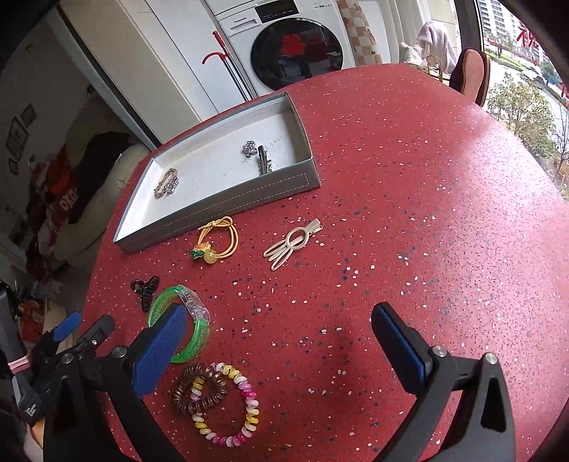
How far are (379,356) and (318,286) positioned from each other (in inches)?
2.72

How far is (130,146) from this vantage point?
3.151ft

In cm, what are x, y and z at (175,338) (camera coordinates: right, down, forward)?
(-5.1, 4.7, 9.3)

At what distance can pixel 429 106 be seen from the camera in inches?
8.66

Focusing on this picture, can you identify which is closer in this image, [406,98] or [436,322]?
[436,322]

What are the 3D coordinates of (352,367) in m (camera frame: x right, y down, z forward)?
(0.049, 0.082, 0.121)

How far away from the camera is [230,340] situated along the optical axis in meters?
0.162

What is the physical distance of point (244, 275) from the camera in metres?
0.188

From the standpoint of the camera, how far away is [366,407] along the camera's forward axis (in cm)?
10.3

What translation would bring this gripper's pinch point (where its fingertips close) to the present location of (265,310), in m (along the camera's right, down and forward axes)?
(-0.011, 0.016, 0.036)

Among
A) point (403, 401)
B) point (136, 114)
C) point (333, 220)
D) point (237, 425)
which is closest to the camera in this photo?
point (403, 401)

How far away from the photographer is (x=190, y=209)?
215mm

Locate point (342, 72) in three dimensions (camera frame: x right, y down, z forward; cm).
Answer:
(14.3, -38.0, 36.2)

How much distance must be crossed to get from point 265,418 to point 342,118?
0.347 metres

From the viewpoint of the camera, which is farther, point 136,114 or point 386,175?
point 136,114

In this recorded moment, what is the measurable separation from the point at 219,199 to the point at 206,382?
16.9 centimetres

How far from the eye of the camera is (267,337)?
0.153 metres

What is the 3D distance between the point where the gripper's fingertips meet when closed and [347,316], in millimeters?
50

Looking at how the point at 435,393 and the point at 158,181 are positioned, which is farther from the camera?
the point at 158,181

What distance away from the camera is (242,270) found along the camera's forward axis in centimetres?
19.2

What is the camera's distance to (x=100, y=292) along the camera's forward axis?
0.917ft

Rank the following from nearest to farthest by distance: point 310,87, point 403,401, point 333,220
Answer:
point 403,401 < point 333,220 < point 310,87

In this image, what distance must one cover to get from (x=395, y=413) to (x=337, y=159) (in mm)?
238

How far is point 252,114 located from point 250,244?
0.250m

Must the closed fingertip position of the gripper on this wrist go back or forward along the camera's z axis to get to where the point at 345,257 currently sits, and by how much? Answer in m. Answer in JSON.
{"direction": "forward", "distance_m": 0.034}

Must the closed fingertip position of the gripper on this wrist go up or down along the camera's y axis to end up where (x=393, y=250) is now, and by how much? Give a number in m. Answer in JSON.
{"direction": "up", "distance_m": 0.031}

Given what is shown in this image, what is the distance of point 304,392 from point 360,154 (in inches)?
9.04
